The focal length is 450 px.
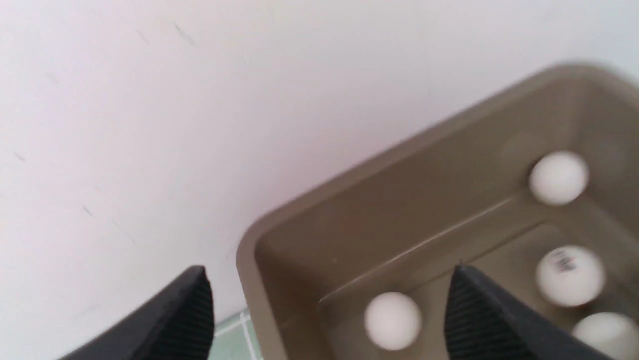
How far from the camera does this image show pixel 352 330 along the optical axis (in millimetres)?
346

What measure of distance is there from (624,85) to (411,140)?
0.151 meters

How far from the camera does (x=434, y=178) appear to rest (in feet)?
1.084

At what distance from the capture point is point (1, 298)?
0.281 meters

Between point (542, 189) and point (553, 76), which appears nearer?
point (553, 76)

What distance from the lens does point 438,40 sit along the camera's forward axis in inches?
10.78

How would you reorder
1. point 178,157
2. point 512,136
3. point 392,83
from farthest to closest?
1. point 512,136
2. point 392,83
3. point 178,157

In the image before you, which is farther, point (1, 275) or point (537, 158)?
point (537, 158)

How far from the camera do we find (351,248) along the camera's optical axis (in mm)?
344

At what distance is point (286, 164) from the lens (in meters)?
0.297

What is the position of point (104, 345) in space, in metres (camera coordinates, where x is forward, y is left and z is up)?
(0.077, 0.037, -0.027)

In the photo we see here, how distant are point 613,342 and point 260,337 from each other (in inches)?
8.32

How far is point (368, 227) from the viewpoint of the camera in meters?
0.337

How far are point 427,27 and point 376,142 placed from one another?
84 millimetres

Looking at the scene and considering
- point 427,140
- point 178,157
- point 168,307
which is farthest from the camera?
point 427,140

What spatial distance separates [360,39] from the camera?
252 mm

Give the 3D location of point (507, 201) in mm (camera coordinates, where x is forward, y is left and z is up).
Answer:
(379, -156, -13)

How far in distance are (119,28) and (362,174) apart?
0.173m

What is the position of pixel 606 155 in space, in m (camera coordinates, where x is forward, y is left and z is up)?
(0.340, -0.214, 0.023)

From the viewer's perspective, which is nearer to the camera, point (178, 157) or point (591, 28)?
point (178, 157)

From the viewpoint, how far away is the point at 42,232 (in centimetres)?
26.0

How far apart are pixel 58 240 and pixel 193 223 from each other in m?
0.078

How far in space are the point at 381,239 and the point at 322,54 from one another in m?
0.160
